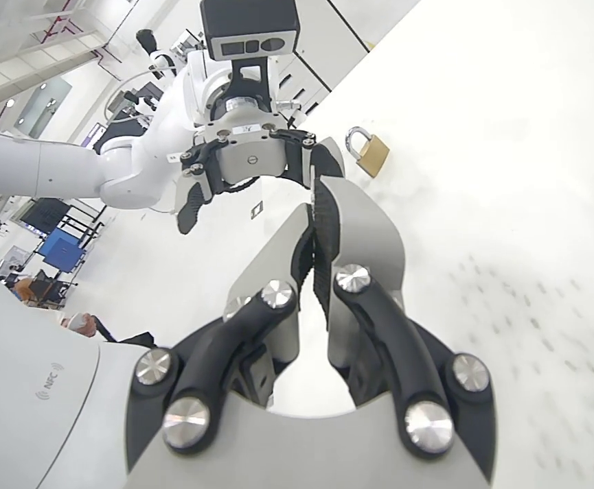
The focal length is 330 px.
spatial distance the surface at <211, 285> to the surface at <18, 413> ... 82.1 inches
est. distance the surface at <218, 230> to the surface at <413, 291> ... 103.9 inches
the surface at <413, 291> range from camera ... 11.1 inches
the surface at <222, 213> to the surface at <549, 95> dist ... 112.2 inches
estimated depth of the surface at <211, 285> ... 93.4 inches
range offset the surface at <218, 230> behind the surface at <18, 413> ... 98.1 inches
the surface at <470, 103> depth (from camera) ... 13.4 inches
